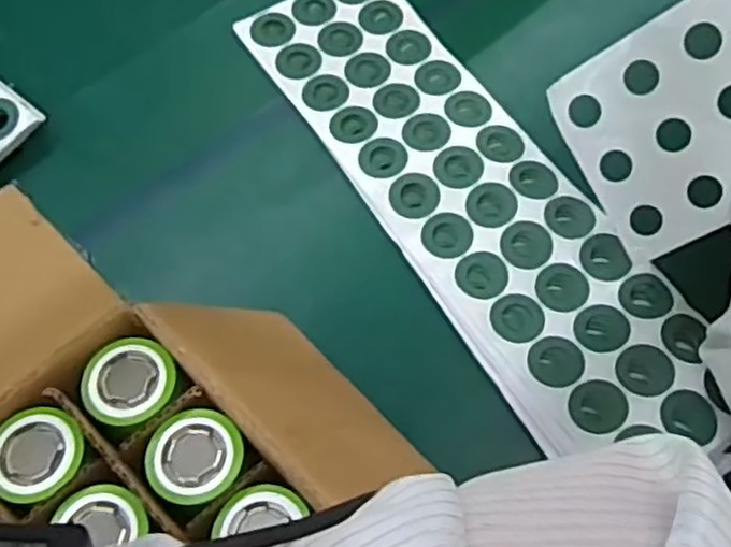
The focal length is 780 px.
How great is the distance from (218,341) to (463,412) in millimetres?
179

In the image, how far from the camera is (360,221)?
48.8cm

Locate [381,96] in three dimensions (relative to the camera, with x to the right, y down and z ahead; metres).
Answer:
(0.011, -0.119, 0.527)

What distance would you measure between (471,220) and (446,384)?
103 millimetres

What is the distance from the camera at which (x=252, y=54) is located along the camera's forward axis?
0.548 metres

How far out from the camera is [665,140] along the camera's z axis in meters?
0.400

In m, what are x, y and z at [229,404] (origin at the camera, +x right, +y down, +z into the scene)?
(-0.046, 0.045, 0.270)

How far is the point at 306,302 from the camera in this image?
1.585 ft

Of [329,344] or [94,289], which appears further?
[329,344]

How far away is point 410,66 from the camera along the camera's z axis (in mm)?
537

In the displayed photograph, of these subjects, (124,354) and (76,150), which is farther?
(76,150)

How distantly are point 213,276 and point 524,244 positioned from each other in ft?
0.641

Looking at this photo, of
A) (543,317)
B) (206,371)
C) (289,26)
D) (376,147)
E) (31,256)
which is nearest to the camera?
(206,371)

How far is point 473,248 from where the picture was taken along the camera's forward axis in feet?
1.530

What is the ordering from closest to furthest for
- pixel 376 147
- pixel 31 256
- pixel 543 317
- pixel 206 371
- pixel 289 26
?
1. pixel 206 371
2. pixel 31 256
3. pixel 543 317
4. pixel 376 147
5. pixel 289 26

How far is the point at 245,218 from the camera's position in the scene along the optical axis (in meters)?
0.507

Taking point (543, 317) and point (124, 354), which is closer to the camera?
point (124, 354)

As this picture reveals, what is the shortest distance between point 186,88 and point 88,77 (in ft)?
0.226

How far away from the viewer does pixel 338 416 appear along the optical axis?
0.311 m

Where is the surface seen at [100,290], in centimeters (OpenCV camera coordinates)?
(-9.7, 0.7, 29.4)

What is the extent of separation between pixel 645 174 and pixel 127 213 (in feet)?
1.042

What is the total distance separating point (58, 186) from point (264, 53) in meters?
0.163

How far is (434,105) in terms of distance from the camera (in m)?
0.519
